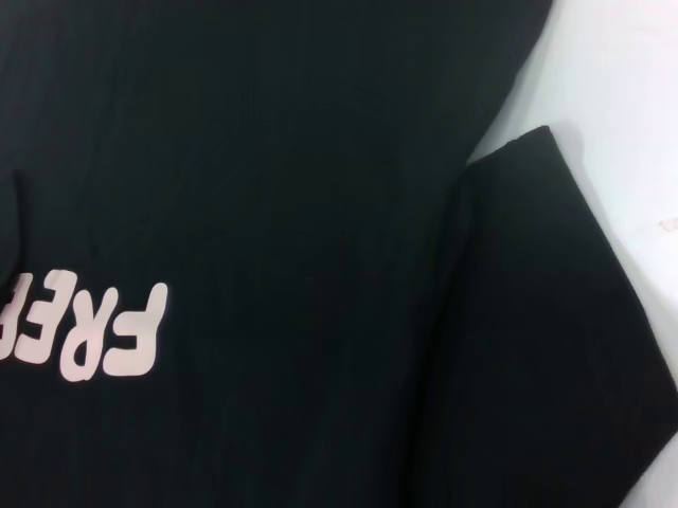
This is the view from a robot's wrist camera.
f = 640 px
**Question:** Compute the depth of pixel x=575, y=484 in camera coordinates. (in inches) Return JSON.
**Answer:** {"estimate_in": 7.6}

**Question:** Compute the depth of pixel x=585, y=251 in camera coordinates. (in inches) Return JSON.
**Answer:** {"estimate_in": 8.5}

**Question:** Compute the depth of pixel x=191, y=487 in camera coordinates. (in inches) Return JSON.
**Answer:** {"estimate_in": 10.6}

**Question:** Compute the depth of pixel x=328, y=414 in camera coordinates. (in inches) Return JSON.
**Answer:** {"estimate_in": 9.6}

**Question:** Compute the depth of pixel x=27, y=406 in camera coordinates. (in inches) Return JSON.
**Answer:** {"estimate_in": 13.4}

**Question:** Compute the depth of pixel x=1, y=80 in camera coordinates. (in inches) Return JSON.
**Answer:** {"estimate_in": 18.8}

